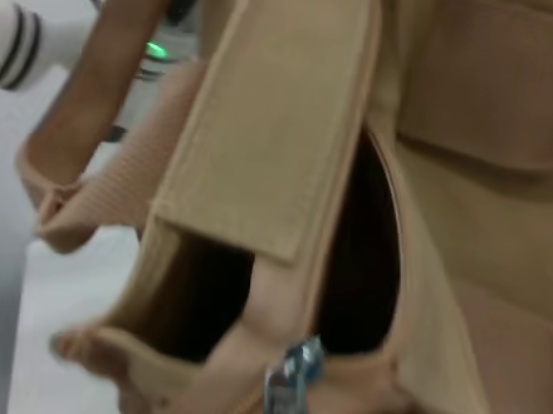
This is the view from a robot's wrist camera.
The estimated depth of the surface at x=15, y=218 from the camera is 87.3 centimetres.
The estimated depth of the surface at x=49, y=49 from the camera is 53.2 centimetres.
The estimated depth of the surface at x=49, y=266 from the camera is 80.6 centimetres.
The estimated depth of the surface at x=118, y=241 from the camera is 83.7 centimetres.
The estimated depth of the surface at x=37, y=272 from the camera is 79.8 centimetres.
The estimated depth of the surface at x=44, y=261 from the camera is 82.2 centimetres.
